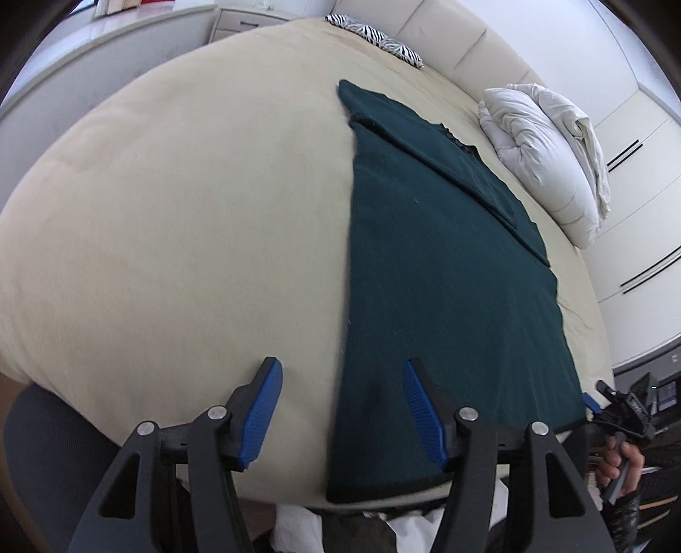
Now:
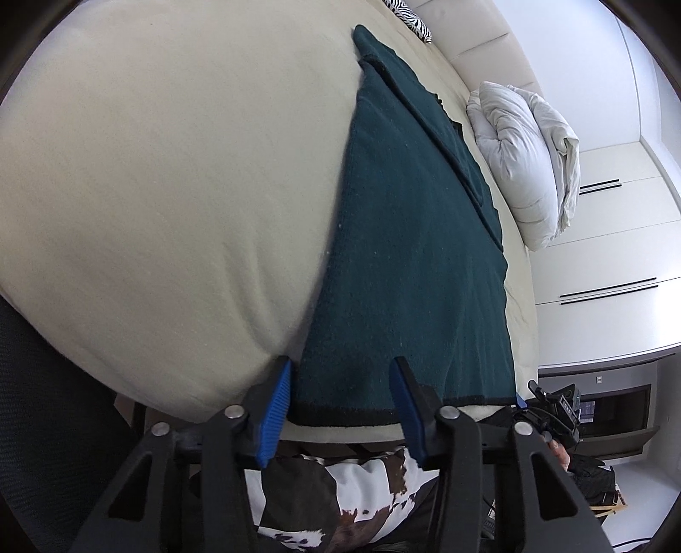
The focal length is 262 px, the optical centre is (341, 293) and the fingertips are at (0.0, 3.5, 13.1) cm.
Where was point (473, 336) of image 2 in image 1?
[525, 370]
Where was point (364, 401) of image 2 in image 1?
[399, 473]
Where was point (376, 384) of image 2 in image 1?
[410, 449]
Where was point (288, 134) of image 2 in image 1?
[285, 238]
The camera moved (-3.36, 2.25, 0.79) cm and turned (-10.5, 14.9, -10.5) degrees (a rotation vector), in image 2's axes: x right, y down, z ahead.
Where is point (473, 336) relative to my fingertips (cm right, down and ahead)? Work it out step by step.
Same point in image 1: (525, 370)
Lens distortion: too large to triangulate
Depth by eye ≈ 26.9 cm
Right of the camera ≈ 15.0 cm
Down from the camera ≈ 4.9 cm
From the fingertips = (right, down, depth) − fingertips = (15.0, 4.9, 26.9) − (0.0, 3.5, 13.1) = (15.0, 1.4, 13.8) cm
If I closed now, would that point be between the fingertips? no
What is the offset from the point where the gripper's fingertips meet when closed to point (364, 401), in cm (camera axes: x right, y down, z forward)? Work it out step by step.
Same point in image 1: (399, 473)
Lens distortion: noticeable, but triangulation still works here
Corrected for the turn = (399, 473) rotated by (10.5, -14.9, 10.5) degrees = (302, 409)
Disparity in x = 302 − 364 = -62 px
Pixels from centre = 302 − 341 = -39 px
Depth = (focal length × move right − pixels from centre × move ahead) / disparity = (262 × (-3.36) − (-39) × 0.79) / (-62) = (-880.32 − (-30.81)) / (-62) = -849.51 / (-62) = 13.7 cm
Right of the camera ≈ 1.3 cm
Down from the camera ≈ 6.0 cm
From the fingertips = (right, down, depth) − fingertips = (1.3, 6.0, 13.7) − (0.0, 3.5, 13.1) = (1.3, 2.5, 0.6) cm
If I closed now, would that point be between the fingertips? no
